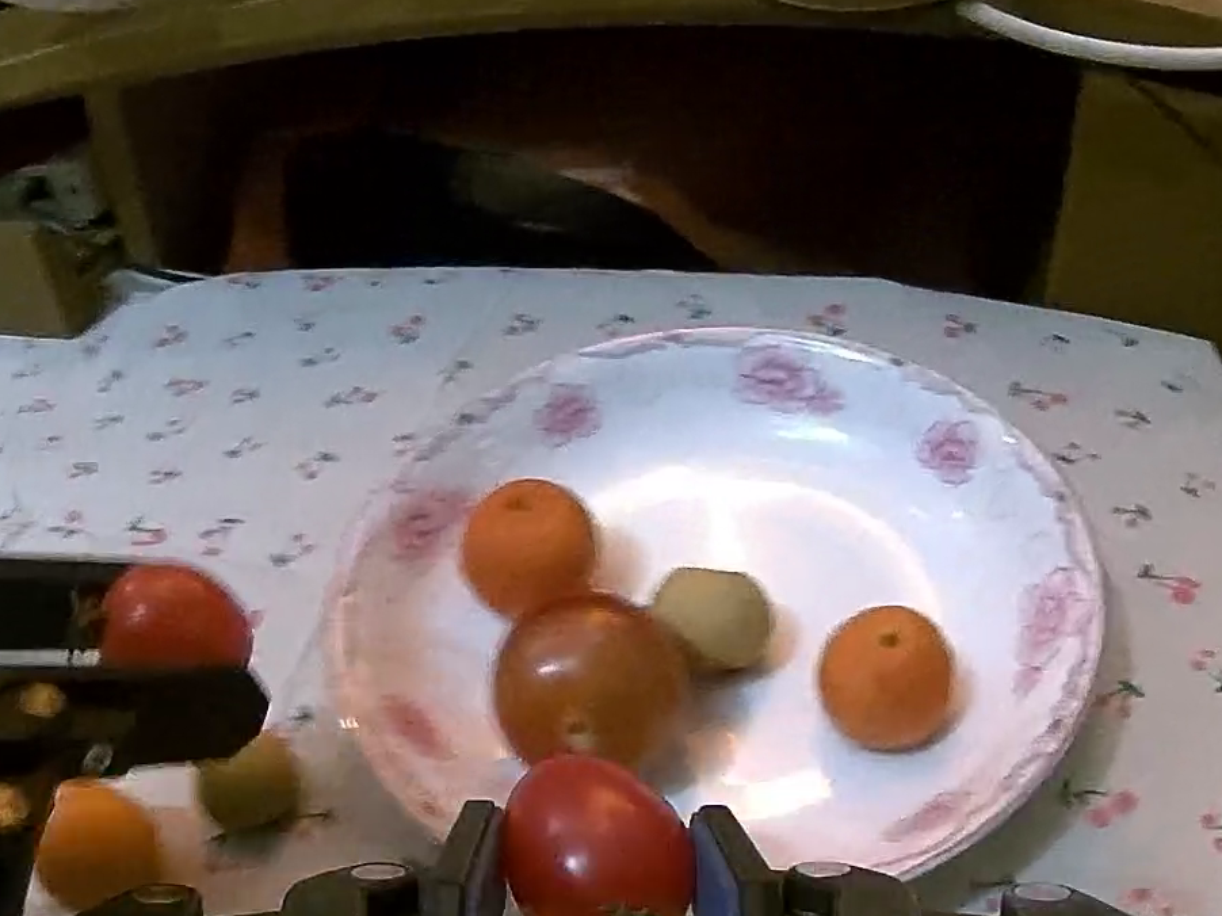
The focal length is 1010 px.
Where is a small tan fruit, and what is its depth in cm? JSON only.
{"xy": [714, 615], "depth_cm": 22.7}
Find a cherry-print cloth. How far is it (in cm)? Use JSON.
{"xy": [164, 431], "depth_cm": 35.0}
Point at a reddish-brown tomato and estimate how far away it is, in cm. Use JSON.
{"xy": [585, 678], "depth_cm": 20.2}
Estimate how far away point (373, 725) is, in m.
0.211
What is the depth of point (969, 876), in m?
0.201
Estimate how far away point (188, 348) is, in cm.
38.7
